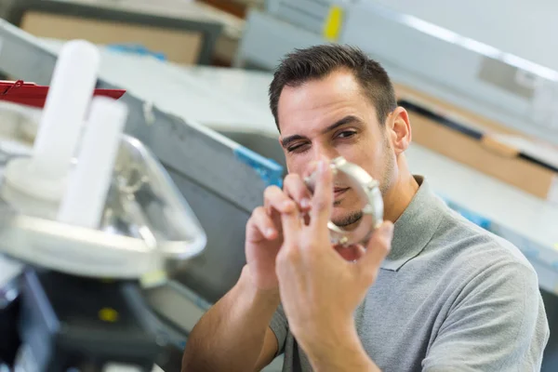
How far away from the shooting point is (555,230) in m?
2.01

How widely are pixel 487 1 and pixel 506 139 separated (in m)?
0.60

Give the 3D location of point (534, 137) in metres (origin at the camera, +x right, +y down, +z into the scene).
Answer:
(0.82, -0.16, 2.59)

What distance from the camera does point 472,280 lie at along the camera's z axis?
1.16 metres

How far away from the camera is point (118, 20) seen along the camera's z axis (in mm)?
3396

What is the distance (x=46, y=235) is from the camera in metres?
0.72

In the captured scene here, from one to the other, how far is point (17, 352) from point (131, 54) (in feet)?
6.74

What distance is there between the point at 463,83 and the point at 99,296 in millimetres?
2193

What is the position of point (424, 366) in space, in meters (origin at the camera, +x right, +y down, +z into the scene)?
(0.20, 0.24, 1.08)

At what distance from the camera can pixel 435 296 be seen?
1199 millimetres

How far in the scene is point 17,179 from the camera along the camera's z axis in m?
0.82

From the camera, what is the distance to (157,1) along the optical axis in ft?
12.6

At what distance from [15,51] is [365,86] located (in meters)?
1.29

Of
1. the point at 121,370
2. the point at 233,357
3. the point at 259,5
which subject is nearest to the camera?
the point at 121,370

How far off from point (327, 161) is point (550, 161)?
1.65 meters

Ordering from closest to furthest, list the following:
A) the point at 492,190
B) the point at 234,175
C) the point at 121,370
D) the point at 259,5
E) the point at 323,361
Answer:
1. the point at 121,370
2. the point at 323,361
3. the point at 234,175
4. the point at 492,190
5. the point at 259,5

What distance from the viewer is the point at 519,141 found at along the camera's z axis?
2.49m

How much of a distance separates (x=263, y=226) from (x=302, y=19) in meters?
2.42

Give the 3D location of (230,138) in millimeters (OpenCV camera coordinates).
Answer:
(-135, -133, 2219)

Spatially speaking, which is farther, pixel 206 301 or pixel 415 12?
pixel 415 12

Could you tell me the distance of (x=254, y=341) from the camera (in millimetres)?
1271

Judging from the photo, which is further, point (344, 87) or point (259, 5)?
point (259, 5)

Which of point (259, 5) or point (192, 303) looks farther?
point (259, 5)
